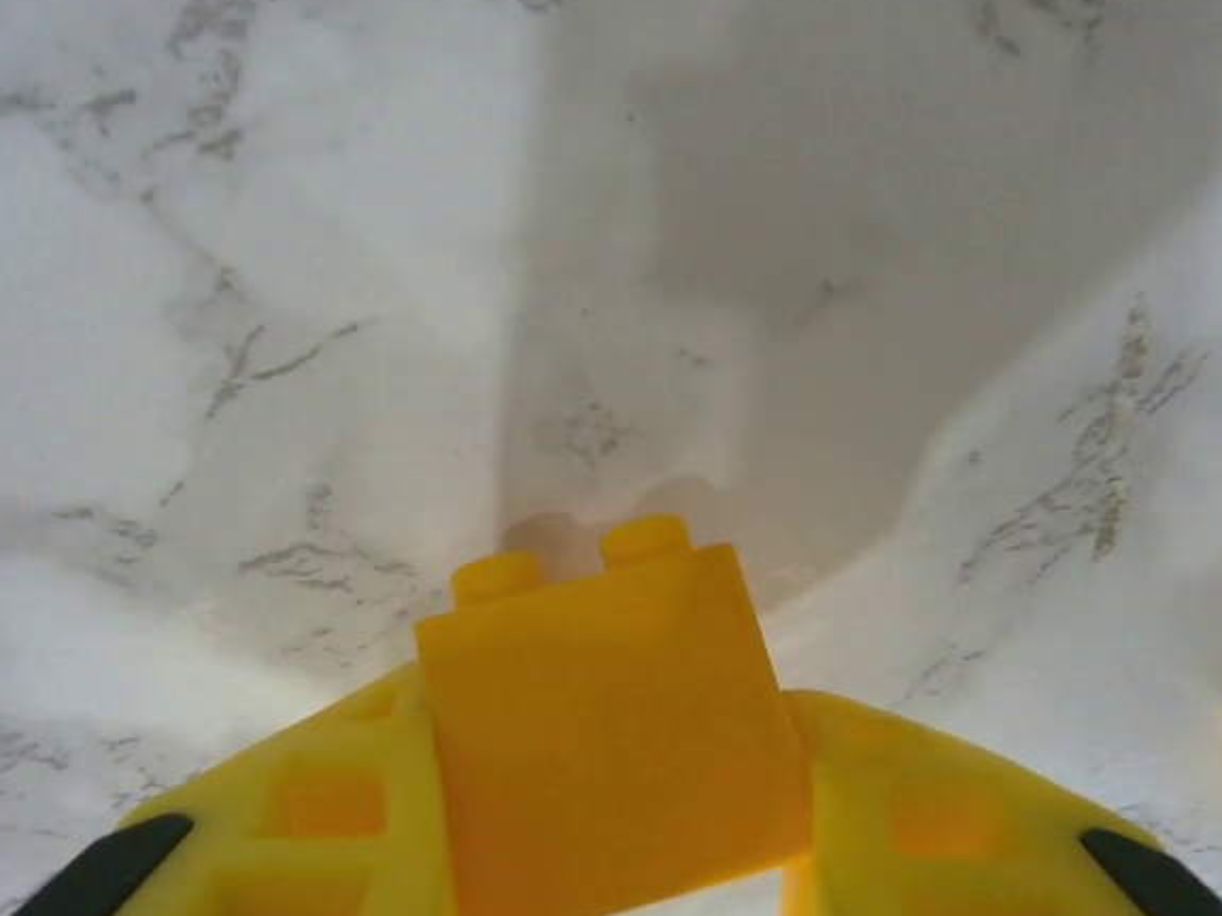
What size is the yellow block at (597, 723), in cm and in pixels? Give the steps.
True size ≈ 3.2 cm
Endpoints: (440, 766), (772, 676)
Apparent size = √((772 − 440)² + (766 − 676)²) = 344 px
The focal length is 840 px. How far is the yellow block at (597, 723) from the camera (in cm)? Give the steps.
Depth = focal length × true size / apparent size = 840 × 3.2 / 344 = 7.8 cm
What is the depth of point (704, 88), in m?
0.086
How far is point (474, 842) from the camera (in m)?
0.061
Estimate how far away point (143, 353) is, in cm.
8.2
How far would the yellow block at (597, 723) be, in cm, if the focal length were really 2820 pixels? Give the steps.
Depth = focal length × true size / apparent size = 2820 × 3.2 / 344 = 26.2 cm
